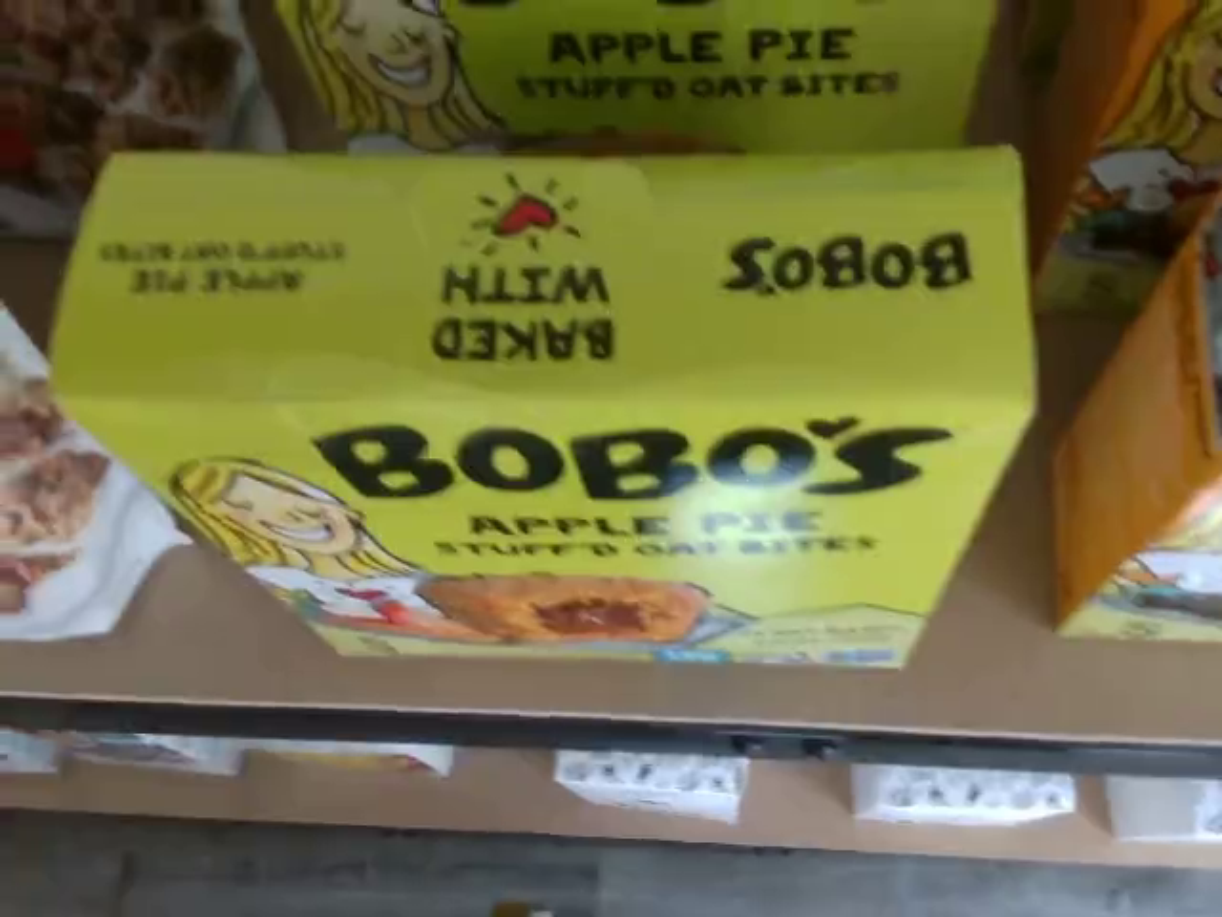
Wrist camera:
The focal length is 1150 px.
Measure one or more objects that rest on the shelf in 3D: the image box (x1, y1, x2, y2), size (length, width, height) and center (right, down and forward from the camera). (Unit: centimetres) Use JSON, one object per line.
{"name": "yellow-green snack box", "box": [53, 149, 1033, 667], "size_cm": [15.1, 6.1, 15.3], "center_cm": [-0.4, 0.3, 25.1]}

